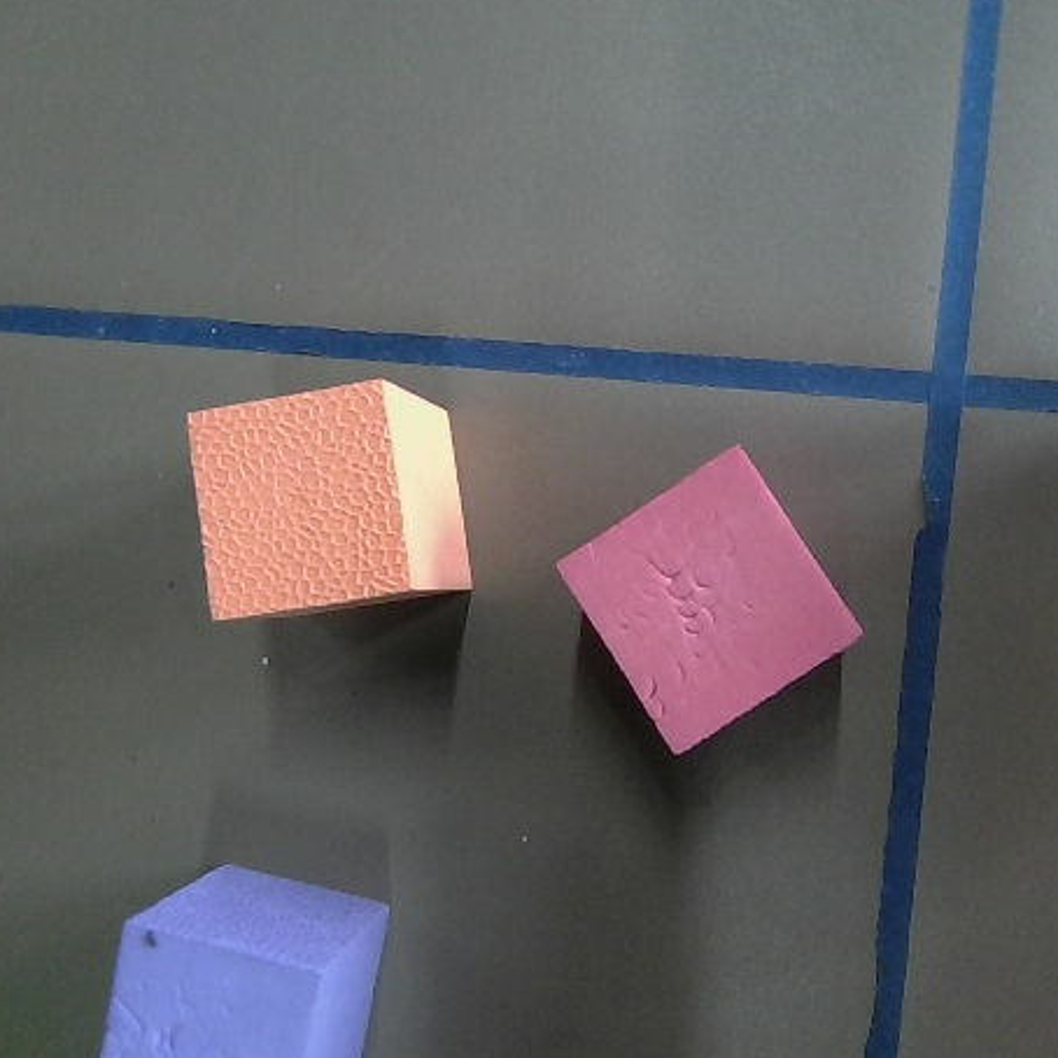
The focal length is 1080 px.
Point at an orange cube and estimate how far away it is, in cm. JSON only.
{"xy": [329, 495], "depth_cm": 30.0}
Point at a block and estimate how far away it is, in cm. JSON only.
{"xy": [707, 595], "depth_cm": 28.8}
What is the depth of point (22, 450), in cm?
37.8
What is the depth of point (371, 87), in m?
0.365
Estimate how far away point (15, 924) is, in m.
0.374
